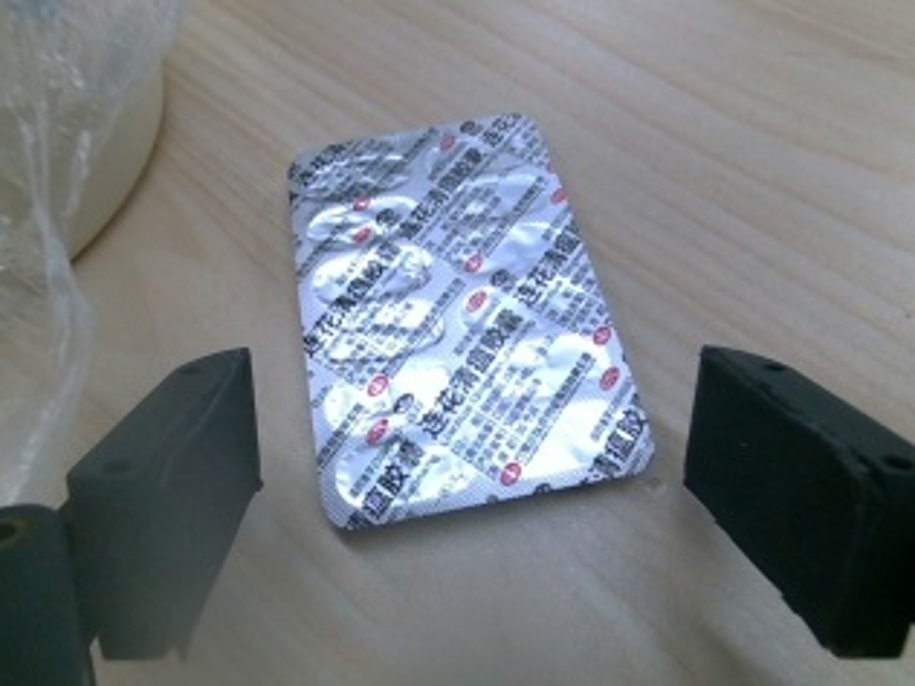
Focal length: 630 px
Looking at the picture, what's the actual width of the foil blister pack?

5.8 cm

